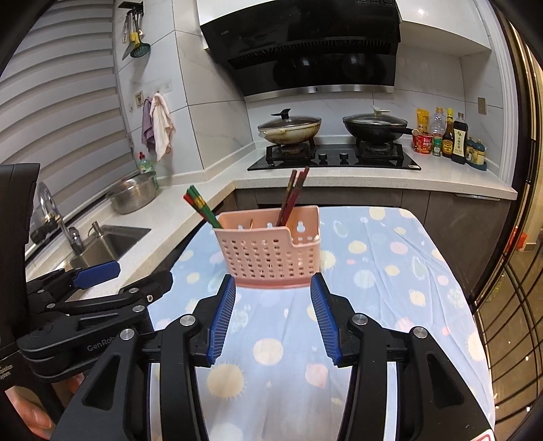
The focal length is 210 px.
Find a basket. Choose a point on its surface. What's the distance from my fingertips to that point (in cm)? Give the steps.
Where the fingertips would meet: pixel (274, 286), depth ≈ 12.9 cm
Basket: pixel (264, 254), depth ≈ 37.0 cm
Forward = object depth − fingertip depth = 37.0 − 12.9 = 24.1 cm
Right of the fingertips ≈ -1.5 cm
Down from the fingertips ≈ 1.1 cm
Straight-line distance = √(forward² + right² + down²) = √(24.1² + (-1.5)² + 1.1²) = 24.2 cm
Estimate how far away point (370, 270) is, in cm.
40.9
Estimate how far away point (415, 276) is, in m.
0.361
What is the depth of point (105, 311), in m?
0.075
